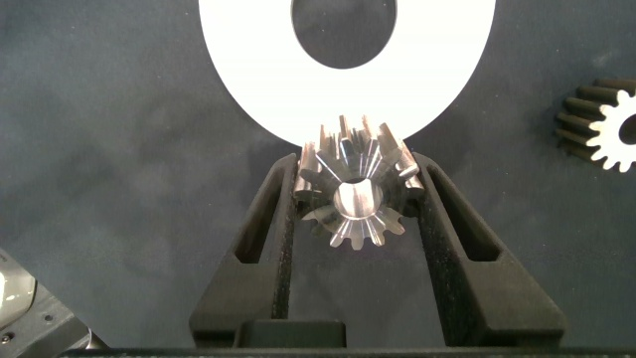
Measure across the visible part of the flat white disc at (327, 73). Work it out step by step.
True size: about 12.7 cm
Opposite edges: (218, 73), (471, 73)
Apparent size = 471 - 218 = 253 px
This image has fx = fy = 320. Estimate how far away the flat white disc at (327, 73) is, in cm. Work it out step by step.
Distance from the camera = focal length * true size / apparent size = 320 * 12.7 / 253 = 16.1 cm
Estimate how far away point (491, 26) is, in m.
0.15
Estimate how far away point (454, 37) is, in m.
0.15
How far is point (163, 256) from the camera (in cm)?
21.8
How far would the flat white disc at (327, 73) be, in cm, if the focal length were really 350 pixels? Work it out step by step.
Distance from the camera = focal length * true size / apparent size = 350 * 12.7 / 253 = 17.6 cm
